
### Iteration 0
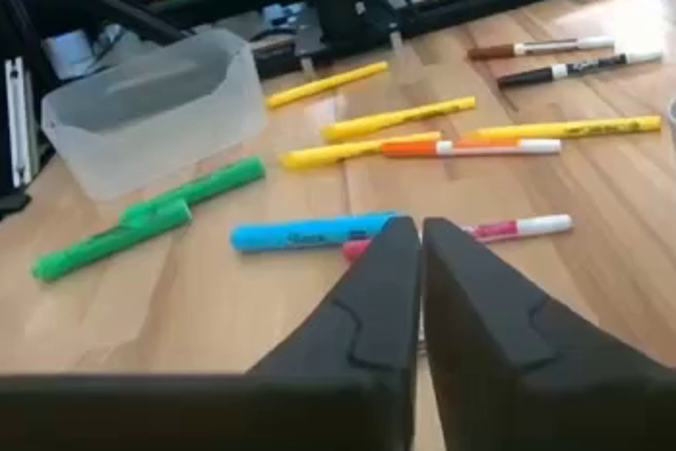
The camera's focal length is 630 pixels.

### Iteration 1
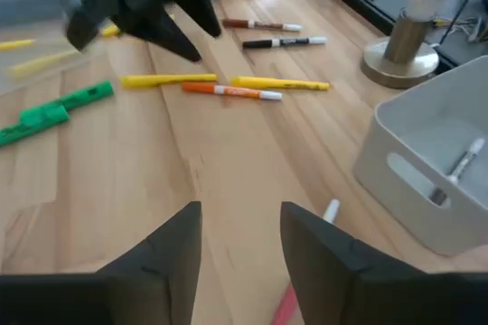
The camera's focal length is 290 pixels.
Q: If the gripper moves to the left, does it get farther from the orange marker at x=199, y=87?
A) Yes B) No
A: B
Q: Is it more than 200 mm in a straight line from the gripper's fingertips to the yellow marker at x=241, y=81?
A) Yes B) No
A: A
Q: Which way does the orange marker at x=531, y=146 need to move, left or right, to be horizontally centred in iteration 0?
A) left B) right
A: A
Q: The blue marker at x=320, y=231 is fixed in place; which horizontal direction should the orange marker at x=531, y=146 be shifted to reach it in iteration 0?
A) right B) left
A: B
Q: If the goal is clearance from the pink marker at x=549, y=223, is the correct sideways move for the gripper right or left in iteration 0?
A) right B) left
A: B
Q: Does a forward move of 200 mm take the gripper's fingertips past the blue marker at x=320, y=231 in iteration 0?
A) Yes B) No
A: B
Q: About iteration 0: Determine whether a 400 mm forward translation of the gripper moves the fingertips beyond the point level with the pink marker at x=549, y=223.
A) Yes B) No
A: A
